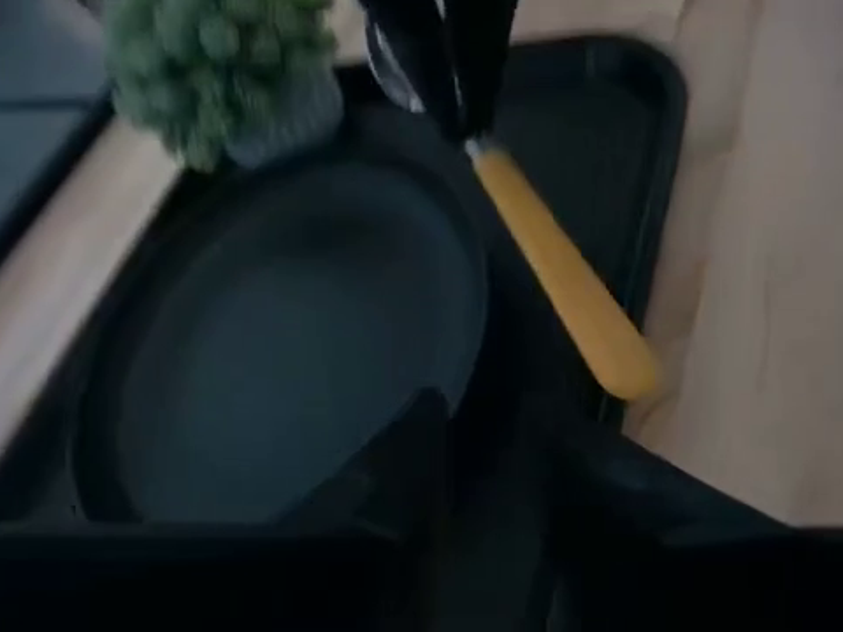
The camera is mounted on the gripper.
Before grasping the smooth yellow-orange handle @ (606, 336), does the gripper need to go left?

no

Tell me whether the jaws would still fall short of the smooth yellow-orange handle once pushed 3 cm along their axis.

yes

